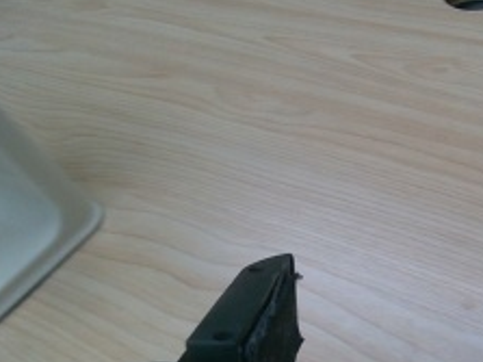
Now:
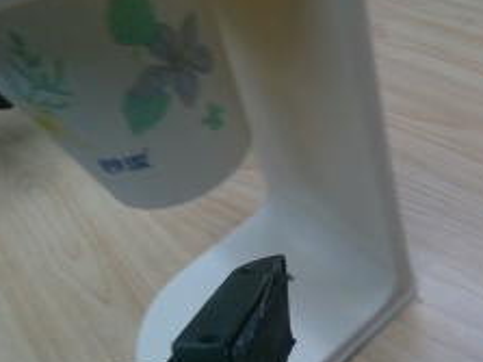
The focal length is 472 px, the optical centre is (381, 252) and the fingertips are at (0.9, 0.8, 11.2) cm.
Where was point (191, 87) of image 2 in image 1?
out of view
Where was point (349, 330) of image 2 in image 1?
[22, 268]
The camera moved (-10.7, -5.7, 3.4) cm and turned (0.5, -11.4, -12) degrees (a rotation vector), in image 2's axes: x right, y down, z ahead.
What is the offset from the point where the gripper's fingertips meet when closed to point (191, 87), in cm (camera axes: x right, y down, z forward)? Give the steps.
Same point in image 1: out of view, so can't triangulate
Depth: about 15.3 cm
Right of the camera = (x - centre x) * depth / focal length = (191 - 381) * 15.3 / 472 = -6.2 cm
Down from the camera = (y - centre y) * depth / focal length = (87 - 252) * 15.3 / 472 = -5.3 cm
Offset = (right, down, depth) - fingertips = (-6.2, -5.3, 15.3) - (0.9, 0.8, 11.2) = (-7.1, -6.1, 4.1) cm
Between the fingers? no
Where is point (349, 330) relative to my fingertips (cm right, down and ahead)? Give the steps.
Same point in image 1: (22, 268)
Lens distortion: small
With the camera's turn undone = (22, 268) rotated by (-0.5, 11.4, 12) degrees = (155, 213)
Shift in x = 155 - 349 = -194 px
Pixels from centre = 155 - 381 = -226 px
Depth = (focal length * move right - pixels from centre * move ahead) / shift = (472 * (-10.7) - (-226) * 3.4) / (-194) = (-5050.4 - (-768.4)) / (-194) = -4282 / (-194) = 22.1 cm
Right of the camera = (x - centre x) * depth / focal length = (349 - 381) * 22.1 / 472 = -1.5 cm
Down from the camera = (y - centre y) * depth / focal length = (330 - 252) * 22.1 / 472 = 3.7 cm
Offset = (right, down, depth) - fingertips = (-1.5, 3.7, 22.1) - (0.9, 0.8, 11.2) = (-2.4, 2.9, 10.9) cm
Between the fingers? no
